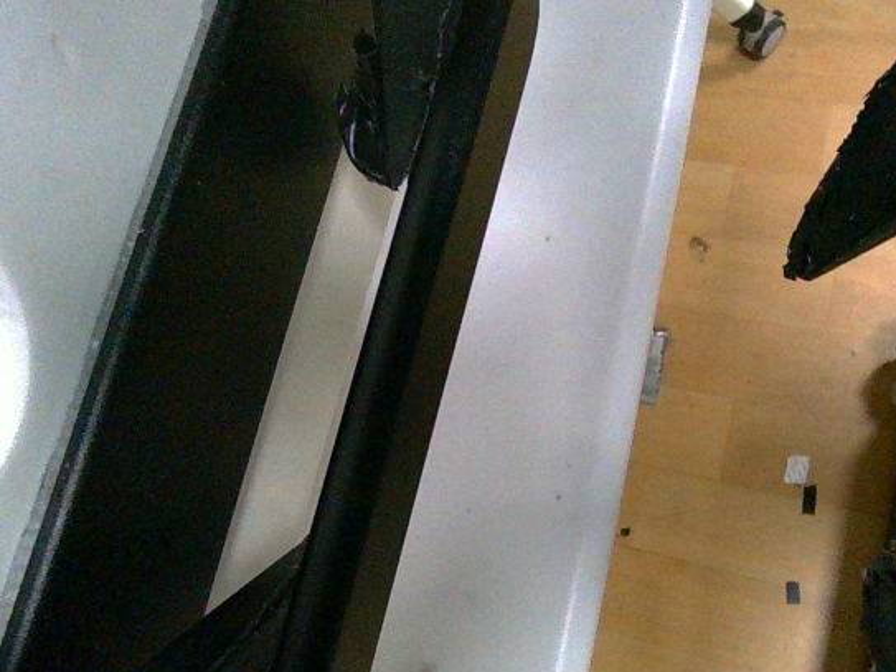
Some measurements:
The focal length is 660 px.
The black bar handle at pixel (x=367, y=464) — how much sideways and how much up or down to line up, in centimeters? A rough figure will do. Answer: 3 centimeters left, 2 centimeters up
